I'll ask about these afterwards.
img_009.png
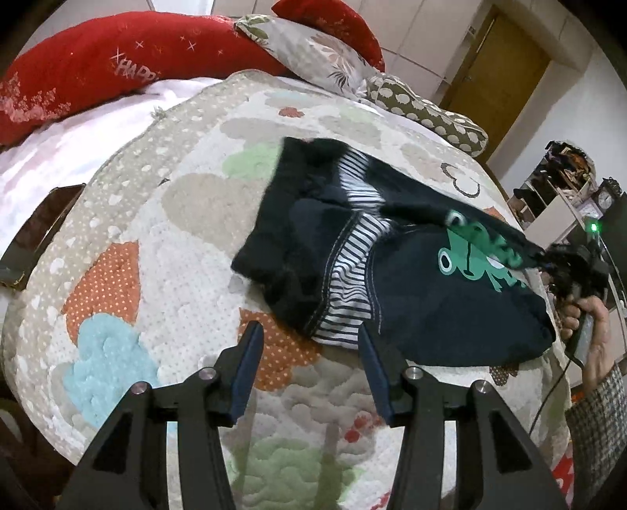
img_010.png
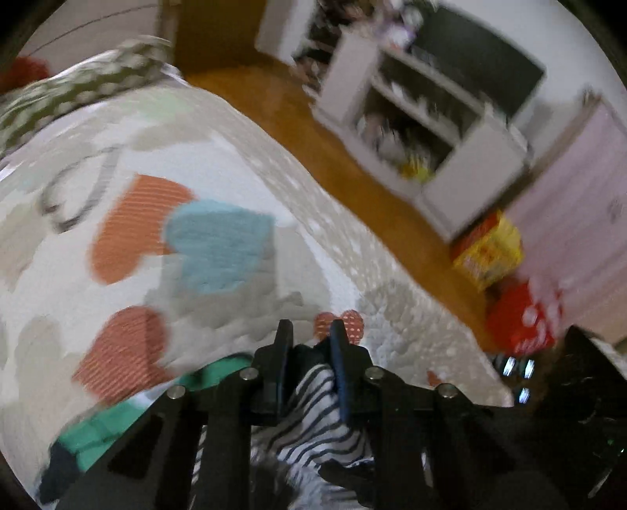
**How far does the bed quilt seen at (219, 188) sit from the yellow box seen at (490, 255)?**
1291 mm.

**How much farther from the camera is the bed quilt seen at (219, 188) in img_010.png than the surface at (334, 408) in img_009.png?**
71 mm.

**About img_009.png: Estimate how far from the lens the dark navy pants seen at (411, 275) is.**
208 mm.

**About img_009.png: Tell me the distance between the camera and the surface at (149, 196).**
195 mm.

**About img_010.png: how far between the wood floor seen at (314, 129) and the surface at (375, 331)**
1465 mm.

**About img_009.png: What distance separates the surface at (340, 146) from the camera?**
259 mm.

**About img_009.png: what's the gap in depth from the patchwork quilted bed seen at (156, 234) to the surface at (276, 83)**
277 mm.

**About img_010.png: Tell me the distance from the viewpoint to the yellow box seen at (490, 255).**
1002 mm.

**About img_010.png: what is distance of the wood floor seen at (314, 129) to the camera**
1356 mm.

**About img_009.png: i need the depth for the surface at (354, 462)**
121 mm.

